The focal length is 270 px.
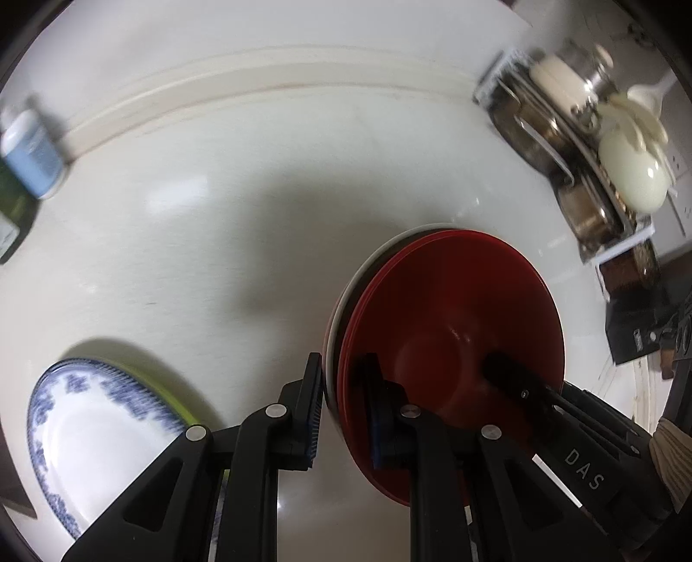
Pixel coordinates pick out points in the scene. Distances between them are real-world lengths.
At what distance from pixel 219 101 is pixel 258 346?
0.299 m

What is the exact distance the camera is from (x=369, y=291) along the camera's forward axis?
8.9cm

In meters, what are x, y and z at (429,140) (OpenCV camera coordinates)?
(0.112, -0.200, 0.293)

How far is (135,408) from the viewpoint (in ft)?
0.410

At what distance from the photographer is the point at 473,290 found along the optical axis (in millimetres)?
136

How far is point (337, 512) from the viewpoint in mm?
152

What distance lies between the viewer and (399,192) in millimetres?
250

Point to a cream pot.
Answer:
(631, 182)

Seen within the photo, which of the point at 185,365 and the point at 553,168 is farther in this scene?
the point at 553,168

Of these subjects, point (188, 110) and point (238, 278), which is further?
point (188, 110)

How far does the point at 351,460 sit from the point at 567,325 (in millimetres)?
323

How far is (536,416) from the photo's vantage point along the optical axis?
0.275 ft

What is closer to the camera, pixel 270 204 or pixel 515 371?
pixel 515 371

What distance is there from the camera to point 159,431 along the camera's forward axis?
0.416 ft

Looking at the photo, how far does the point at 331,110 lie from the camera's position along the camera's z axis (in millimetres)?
270

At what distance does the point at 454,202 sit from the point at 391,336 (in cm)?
19.9

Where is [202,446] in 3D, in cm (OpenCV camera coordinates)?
(-3.9, 4.2, 5.7)

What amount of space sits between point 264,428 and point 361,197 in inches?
8.52

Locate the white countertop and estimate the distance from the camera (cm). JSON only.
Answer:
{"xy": [194, 225], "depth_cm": 19.3}
